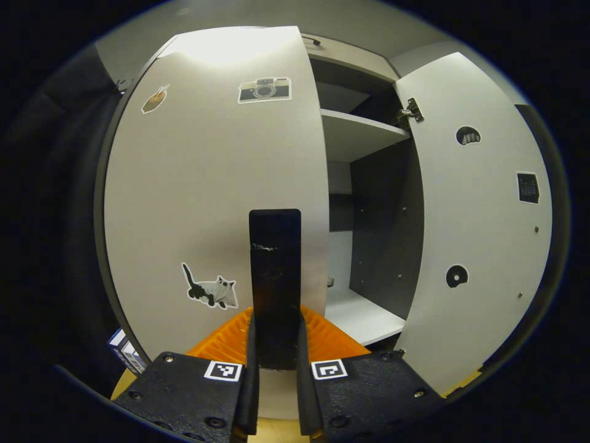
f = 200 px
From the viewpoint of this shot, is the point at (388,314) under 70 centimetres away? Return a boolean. True
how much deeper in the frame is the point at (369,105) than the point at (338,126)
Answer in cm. 7.5 centimetres.
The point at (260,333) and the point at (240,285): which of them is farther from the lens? The point at (240,285).
